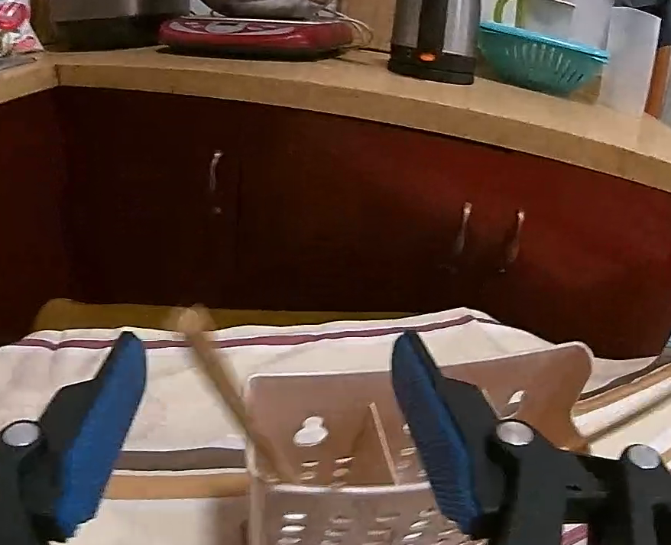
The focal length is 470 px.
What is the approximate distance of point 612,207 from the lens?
1.779ft

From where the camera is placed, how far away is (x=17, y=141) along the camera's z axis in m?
0.603

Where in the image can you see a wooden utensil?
[228,387]

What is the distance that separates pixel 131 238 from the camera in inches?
30.63

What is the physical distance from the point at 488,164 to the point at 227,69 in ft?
1.232

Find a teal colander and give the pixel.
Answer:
(542, 59)

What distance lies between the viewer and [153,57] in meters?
0.664

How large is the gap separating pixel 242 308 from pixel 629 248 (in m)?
0.607

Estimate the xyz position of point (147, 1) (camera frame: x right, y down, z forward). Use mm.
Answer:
(-348, -512, 737)

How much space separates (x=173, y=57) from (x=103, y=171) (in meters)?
0.229

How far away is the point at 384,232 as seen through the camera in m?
0.639

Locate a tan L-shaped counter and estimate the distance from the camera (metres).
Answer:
(347, 97), 0.555 metres

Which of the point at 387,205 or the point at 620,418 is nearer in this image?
the point at 620,418

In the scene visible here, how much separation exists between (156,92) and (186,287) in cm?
33.5

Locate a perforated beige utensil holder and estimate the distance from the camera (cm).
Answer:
[347,517], 17.1 cm

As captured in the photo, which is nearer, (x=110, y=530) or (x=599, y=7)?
(x=110, y=530)

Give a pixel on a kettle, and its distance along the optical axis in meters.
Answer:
[439,13], 0.606 meters

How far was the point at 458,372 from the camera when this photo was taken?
0.224 m

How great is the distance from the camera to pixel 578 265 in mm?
597

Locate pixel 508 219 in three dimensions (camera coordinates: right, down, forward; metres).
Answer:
(0.229, -0.064, 0.589)

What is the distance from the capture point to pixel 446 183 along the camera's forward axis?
58.4 centimetres

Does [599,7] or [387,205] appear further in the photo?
[599,7]
